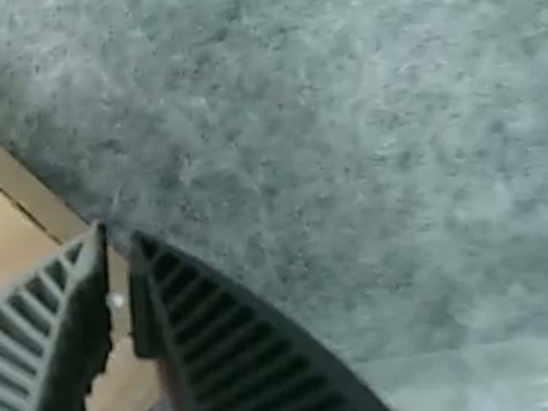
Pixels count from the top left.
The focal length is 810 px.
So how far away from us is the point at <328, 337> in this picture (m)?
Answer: Close to 0.191 m.
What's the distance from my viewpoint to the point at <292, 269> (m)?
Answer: About 0.192 m from the camera.
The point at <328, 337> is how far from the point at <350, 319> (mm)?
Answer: Straight line: 6 mm.
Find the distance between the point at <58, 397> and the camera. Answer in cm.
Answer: The depth is 10.0 cm.
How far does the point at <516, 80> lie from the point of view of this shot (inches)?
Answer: The point at <516, 80> sits about 7.5 in away.
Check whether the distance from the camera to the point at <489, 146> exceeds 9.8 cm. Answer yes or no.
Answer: Yes.
